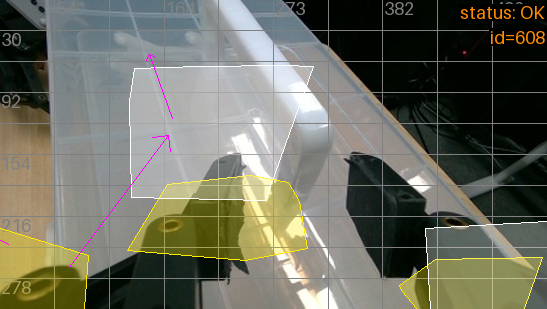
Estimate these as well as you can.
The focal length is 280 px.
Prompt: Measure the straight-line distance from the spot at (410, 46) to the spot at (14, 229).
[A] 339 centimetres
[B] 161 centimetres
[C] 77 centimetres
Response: B

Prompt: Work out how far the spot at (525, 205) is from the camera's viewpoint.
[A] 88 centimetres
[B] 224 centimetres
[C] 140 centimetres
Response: C

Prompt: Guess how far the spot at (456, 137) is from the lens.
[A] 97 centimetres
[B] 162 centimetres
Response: B

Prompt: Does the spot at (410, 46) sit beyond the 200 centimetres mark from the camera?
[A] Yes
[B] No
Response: B

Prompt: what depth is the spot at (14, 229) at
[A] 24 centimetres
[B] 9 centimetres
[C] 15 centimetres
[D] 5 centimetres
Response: A

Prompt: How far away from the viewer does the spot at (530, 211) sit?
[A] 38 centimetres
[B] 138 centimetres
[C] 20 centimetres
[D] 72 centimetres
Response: B

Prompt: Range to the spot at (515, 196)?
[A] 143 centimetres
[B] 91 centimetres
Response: A

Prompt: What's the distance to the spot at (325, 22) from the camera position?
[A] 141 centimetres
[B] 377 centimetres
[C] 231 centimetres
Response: A

